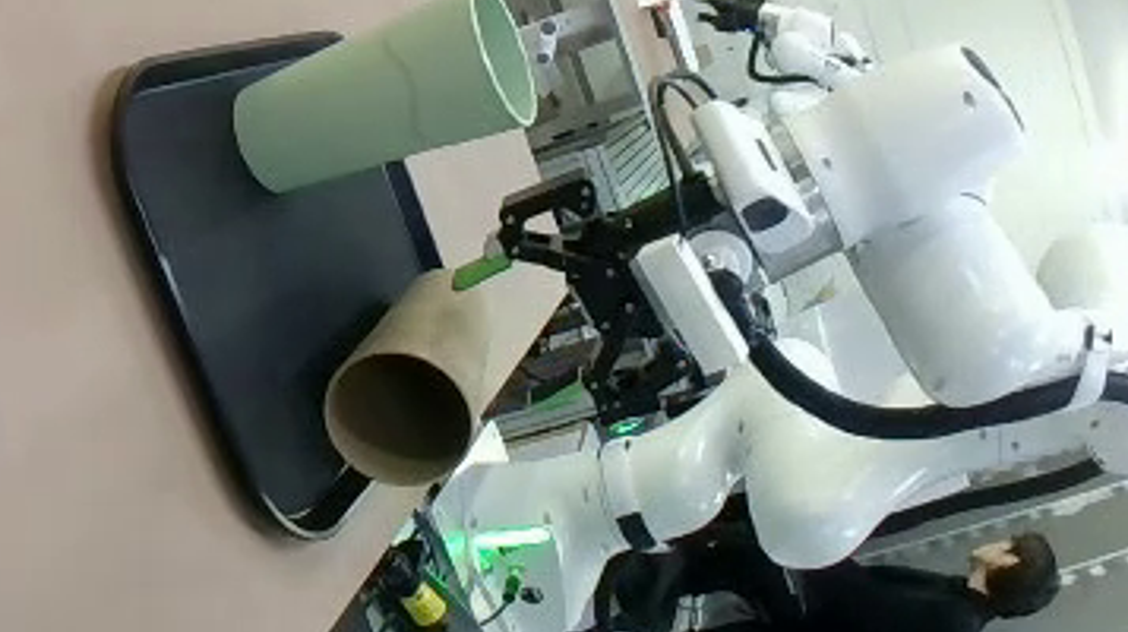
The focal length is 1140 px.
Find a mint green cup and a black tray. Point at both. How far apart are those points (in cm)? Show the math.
Mint green cup: pixel (437, 77), depth ≈ 58.4 cm
Black tray: pixel (270, 282), depth ≈ 62.6 cm
Gap in the image plane ≈ 14.5 cm
Depth gap = 62.6 - 58.4 = 4.2 cm
Straight-line distance = √(gap in the image plane² + depth gap²) = √(14.5² + 4.2²) = 15.1 cm
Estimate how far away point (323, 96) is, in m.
0.60
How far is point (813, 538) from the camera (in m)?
1.05
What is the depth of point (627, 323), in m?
0.67
